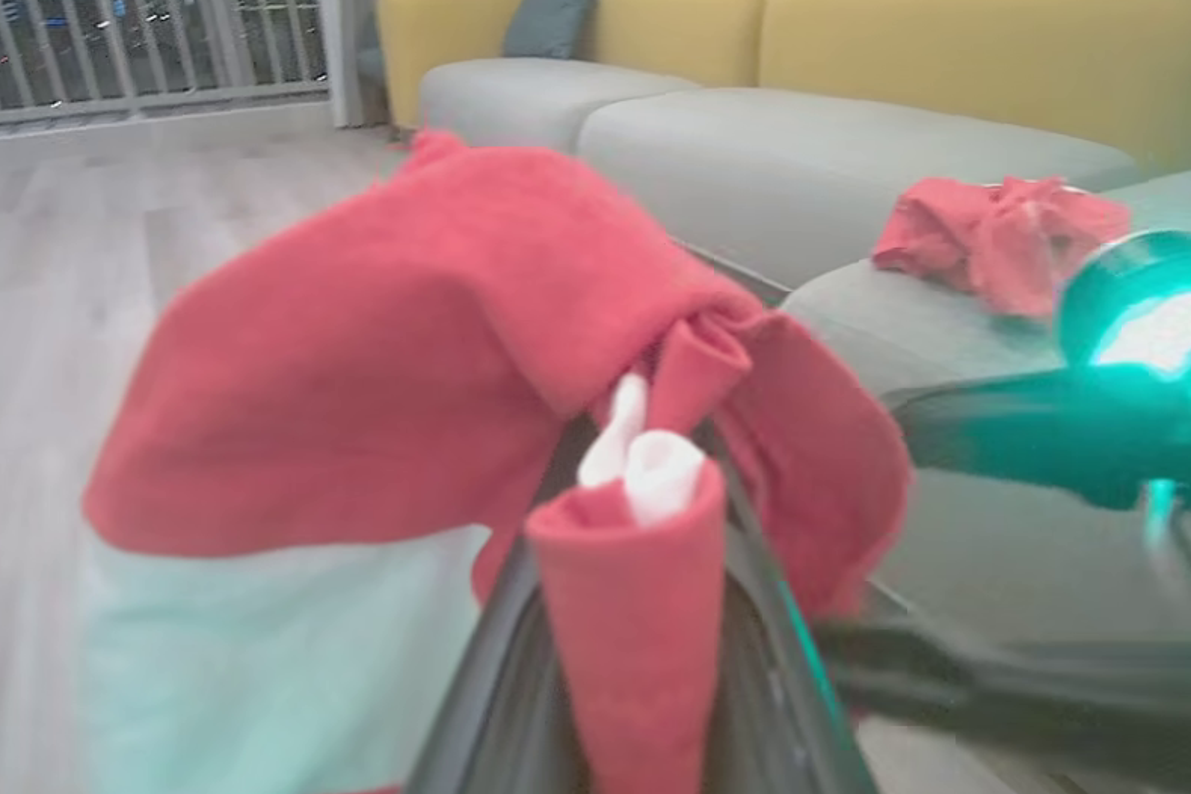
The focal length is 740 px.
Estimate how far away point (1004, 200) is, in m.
0.622
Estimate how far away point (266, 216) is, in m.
2.311
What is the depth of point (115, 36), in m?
3.388
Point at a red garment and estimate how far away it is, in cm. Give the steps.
Position in the image: (1004, 236)
Edge pixels: (978, 298), (1023, 180)
Size in the image = sqrt((1023 - 978)^2 + (298 - 180)^2) = 126 px
Real size ≈ 11.2 cm
Distance from the camera = focal length * real size / size in the image = 740 * 11.2 / 126 = 65.8 cm
